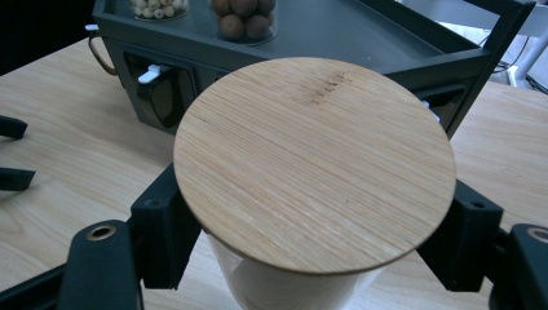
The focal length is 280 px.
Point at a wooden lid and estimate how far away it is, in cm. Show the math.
Pixel: (314, 160)
Endpoints: (175, 165), (454, 165)
Size in the image = 454 − 175 = 279 px
True size ≈ 6.5 cm
Distance from the camera = focal length × true size / size in the image = 280 × 6.5 / 279 = 6.5 cm
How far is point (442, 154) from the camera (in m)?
0.068
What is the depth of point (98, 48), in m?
0.499
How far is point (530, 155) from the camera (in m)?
0.321
